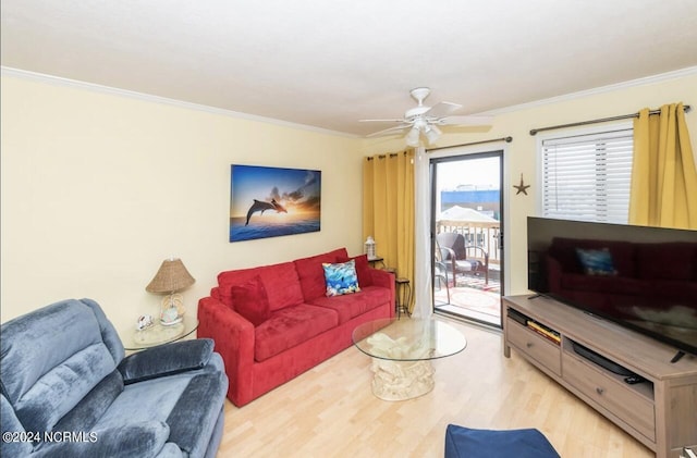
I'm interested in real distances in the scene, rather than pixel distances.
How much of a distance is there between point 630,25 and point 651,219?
1.45 m

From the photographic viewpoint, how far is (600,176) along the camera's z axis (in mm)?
2592

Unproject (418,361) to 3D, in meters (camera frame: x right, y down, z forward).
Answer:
(0.51, 0.97, 2.20)

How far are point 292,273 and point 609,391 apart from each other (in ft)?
8.40

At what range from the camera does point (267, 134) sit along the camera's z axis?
3.27 metres

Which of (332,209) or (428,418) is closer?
(428,418)

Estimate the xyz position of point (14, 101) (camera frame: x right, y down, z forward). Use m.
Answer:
(-2.14, -0.82, 1.93)

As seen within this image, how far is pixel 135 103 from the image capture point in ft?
7.94

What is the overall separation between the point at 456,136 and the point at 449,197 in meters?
0.72

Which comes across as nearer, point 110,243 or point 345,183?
point 110,243

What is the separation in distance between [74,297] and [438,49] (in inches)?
119

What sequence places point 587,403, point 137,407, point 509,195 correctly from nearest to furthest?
point 137,407, point 587,403, point 509,195

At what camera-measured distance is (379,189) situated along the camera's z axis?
4105mm

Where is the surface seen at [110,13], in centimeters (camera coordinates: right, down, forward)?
(-115, -104, 145)

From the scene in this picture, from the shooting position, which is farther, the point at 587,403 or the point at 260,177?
the point at 260,177

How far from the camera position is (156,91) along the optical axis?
241 cm

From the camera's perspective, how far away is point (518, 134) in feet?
9.84

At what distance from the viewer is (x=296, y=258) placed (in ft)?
11.8

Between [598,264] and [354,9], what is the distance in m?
2.32

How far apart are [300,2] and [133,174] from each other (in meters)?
1.92

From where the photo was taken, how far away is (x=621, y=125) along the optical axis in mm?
2449

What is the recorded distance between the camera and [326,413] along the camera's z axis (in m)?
2.04

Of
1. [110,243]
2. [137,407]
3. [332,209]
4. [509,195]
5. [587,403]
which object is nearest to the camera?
[137,407]
